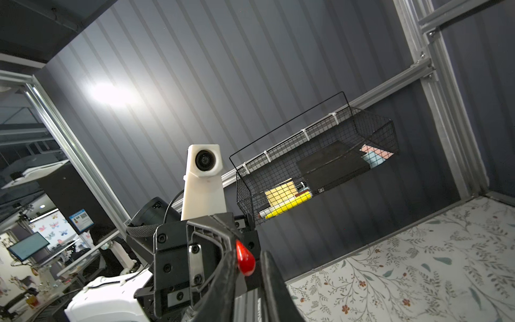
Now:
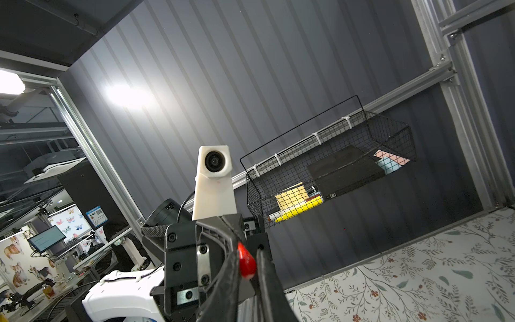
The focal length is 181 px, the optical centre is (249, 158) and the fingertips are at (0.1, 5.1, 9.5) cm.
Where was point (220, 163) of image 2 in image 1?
[211, 162]
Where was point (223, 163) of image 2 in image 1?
[213, 161]
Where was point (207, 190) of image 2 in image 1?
[197, 189]
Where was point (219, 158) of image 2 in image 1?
[209, 157]
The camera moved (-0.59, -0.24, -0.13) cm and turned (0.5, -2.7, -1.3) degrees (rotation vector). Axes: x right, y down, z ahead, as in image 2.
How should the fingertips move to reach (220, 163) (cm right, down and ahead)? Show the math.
Same point in image 1: (211, 162)
Lens distortion: small
Corrected for the turn = (211, 162) rotated by (-0.5, 2.7, 1.3) degrees = (220, 163)
Disparity in x = 220 - 220 = 0 px, too small to triangulate
Depth by eye ≈ 18.3 cm
Right of the camera = (x - centre x) · depth / focal length = (220 - 249) · 18.3 / 181 = -2.9 cm
Down from the camera = (y - centre y) · depth / focal length = (163 - 158) · 18.3 / 181 = 0.5 cm
From the fingertips = (right, down, depth) - fingertips = (-2.9, 0.5, 18.3) - (0.1, 5.1, 9.5) = (-3.0, -4.6, 8.8) cm
Between the fingers? no
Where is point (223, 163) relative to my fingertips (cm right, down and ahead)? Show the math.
Same point in image 1: (213, 161)
Lens distortion: small
Corrected for the turn = (213, 161) rotated by (-0.5, 2.7, 1.3) degrees = (222, 162)
Disparity in x = 222 - 223 = -1 px, too small to triangulate
Depth by eye ≈ 18.3 cm
Right of the camera = (x - centre x) · depth / focal length = (223 - 249) · 18.3 / 181 = -2.6 cm
Down from the camera = (y - centre y) · depth / focal length = (163 - 158) · 18.3 / 181 = 0.5 cm
From the fingertips = (right, down, depth) - fingertips = (-2.6, 0.5, 18.3) - (0.1, 5.1, 9.5) = (-2.7, -4.6, 8.8) cm
Between the fingers? no
